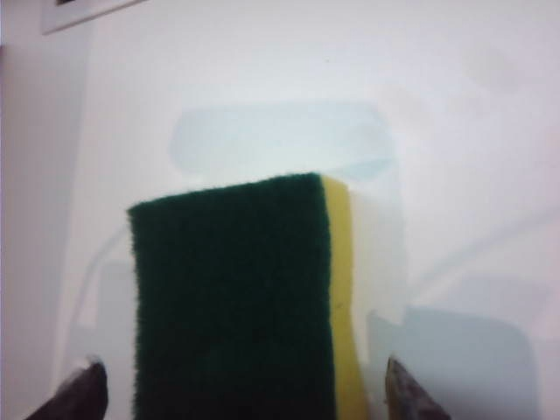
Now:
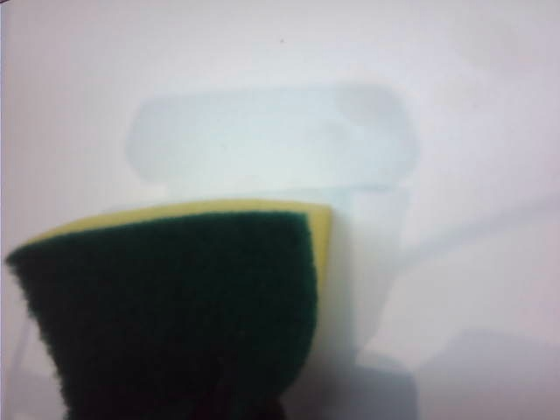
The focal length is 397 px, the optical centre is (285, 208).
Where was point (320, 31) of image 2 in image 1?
[367, 61]
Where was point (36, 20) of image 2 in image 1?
[127, 44]
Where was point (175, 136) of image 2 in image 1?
[247, 140]
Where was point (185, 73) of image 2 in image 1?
[256, 90]
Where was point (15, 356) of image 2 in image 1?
[109, 315]
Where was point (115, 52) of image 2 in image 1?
[197, 73]
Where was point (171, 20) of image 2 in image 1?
[245, 49]
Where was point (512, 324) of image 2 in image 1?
[511, 282]
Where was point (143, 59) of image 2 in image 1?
[221, 79]
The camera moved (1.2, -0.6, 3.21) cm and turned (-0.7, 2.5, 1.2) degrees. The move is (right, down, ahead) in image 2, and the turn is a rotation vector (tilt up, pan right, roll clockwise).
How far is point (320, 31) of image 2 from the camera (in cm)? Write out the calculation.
In image 1: (367, 61)
Lens distortion: small
With the camera's turn undone = (367, 61) rotated by (0.7, -2.5, -1.2) degrees = (346, 55)
Parallax in x = 346 - 320 = 26 px
Pixels from centre = 346 - 285 = 61 px
Depth = (focal length * move right - pixels from centre * move ahead) / parallax = (397 * 1.2 - 61 * 3.21) / 26 = (476.4 - 195.81) / 26 = 280.59 / 26 = 10.8 cm
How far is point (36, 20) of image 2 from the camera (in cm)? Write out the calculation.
In image 1: (127, 44)
Lens distortion: small
With the camera's turn undone = (127, 44) rotated by (0.7, -2.5, -1.2) degrees = (102, 39)
Parallax in x = 102 - 36 = 66 px
Pixels from centre = 102 - 285 = -183 px
Depth = (focal length * move right - pixels from centre * move ahead) / parallax = (397 * 1.2 - (-183) * 3.21) / 66 = (476.4 - (-587.43)) / 66 = 1063.83 / 66 = 16.1 cm
